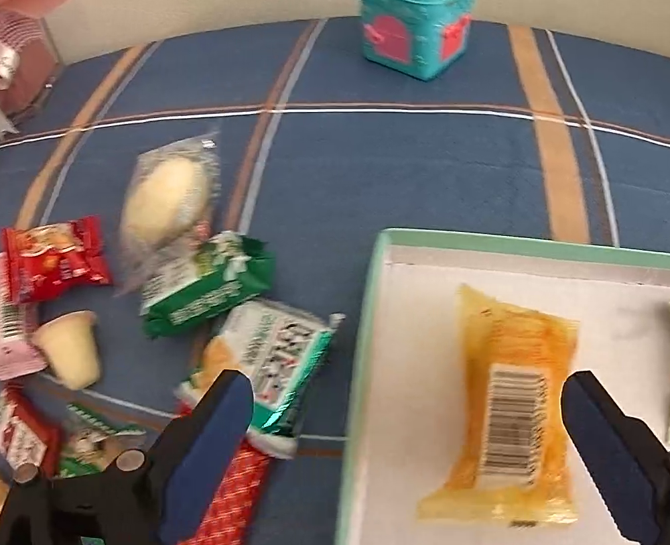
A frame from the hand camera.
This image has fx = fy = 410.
depth from camera for the green-rimmed tray near (579, 249)
Measure in cm. Answer: 18.9 cm.
Which would the camera see as farther away: pixel (379, 308) or pixel (430, 159)? Answer: Pixel (430, 159).
From the camera, how far is pixel (506, 491)? Measure in cm. Answer: 13.7 cm.
what is distance of pixel (348, 293) to the camera
Measure in cm. Answer: 22.3 cm.
depth check: pixel (435, 111) vs pixel (512, 220), which is farther Answer: Pixel (435, 111).
